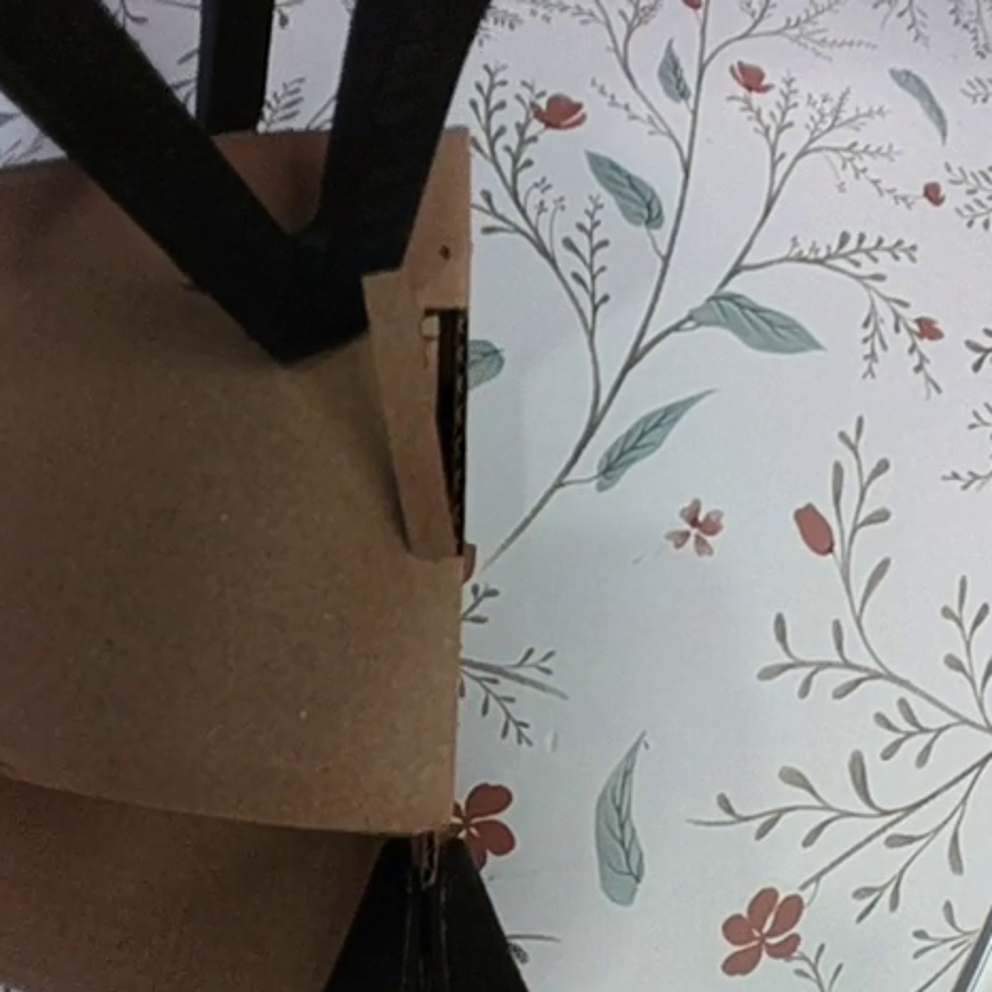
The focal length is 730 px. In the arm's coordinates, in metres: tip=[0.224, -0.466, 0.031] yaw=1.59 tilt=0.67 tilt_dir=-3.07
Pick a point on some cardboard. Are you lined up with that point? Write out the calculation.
Cardboard: pixel (77, 546)
Where the gripper would land if lowered straight down: (424, 873)
Offset right in the image: about -0.041 m
Offset up in the image: about 0.042 m
Image right, in the arm's axes = (cos(yaw), sin(yaw)) = (cos(1.59), sin(1.59)) = (-0.019, 1.000)
Image up, in the arm's axes = (-sin(yaw), cos(yaw)) = (-1.000, -0.019)
Move = offset right * image right + offset up * image up = -0.041 * (-0.019, 1.000) + 0.042 * (-1.000, -0.019) = (-0.041, -0.042) m
Target = tip + move = (0.224, -0.466) + (-0.041, -0.042) = (0.183, -0.508) m
Distance to move = sqrt((-0.041)^2 + (-0.042)^2) = 0.059 m
Lined up (within 0.02 m)? 0.059 >= 0.02, so no
